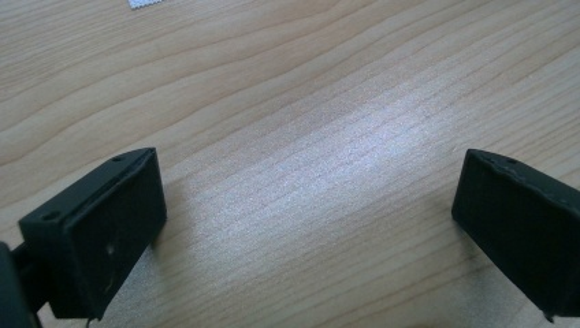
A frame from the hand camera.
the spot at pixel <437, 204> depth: 10 centimetres
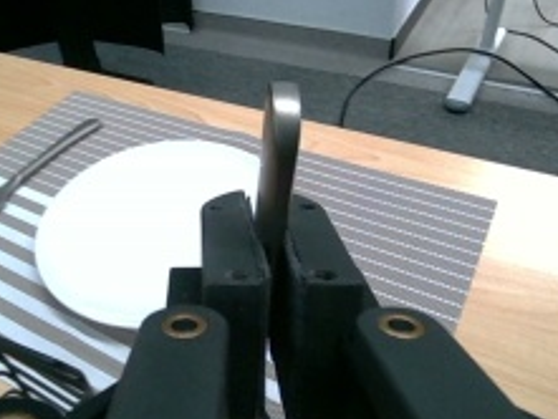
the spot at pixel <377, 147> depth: 50 centimetres
